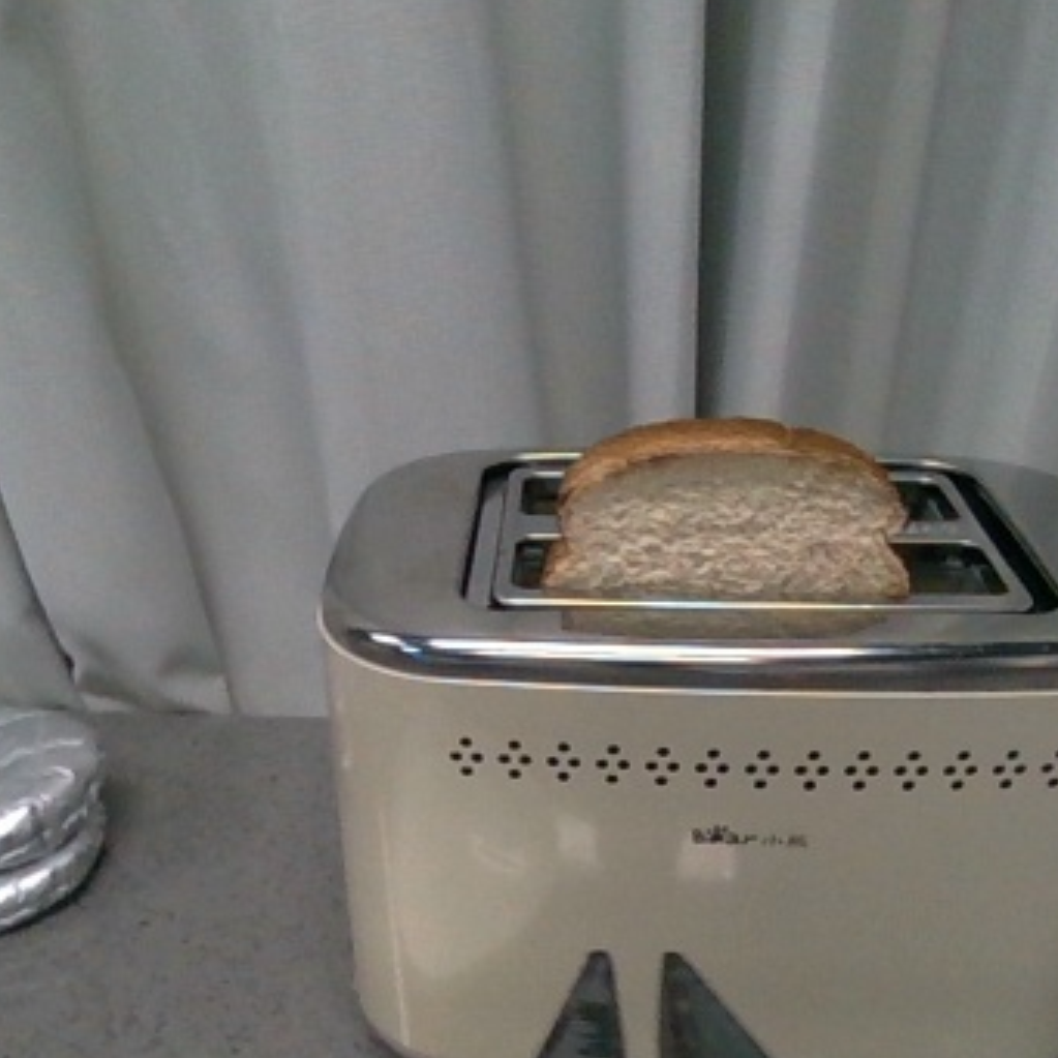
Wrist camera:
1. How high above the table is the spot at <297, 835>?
About 0.0 centimeters
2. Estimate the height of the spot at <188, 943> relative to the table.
About 0.0 centimeters
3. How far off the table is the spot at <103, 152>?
About 26.8 centimeters
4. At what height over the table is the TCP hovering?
About 26.5 centimeters
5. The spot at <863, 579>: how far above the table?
About 18.6 centimeters
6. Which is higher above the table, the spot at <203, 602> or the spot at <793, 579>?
The spot at <793, 579>
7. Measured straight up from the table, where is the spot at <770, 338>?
About 18.9 centimeters
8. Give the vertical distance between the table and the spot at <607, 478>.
About 21.0 centimeters
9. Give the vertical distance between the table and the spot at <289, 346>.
About 18.6 centimeters
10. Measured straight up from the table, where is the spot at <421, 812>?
About 12.5 centimeters
